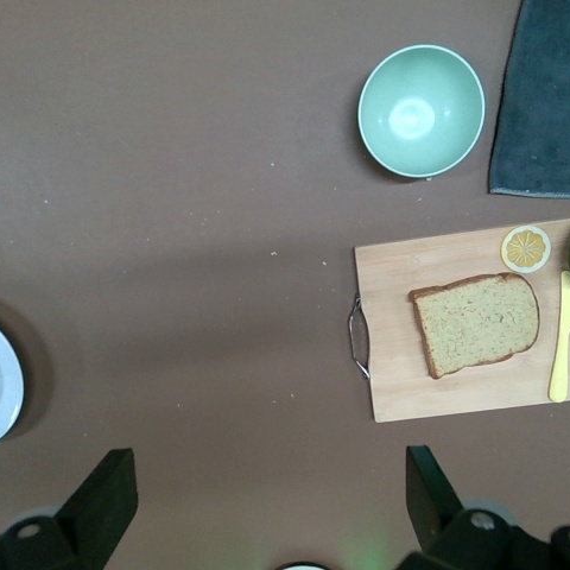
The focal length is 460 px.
The lemon slice less wide than 90 millimetres? yes
Looking at this photo, what's the depth of the lemon slice? Close to 556 millimetres.
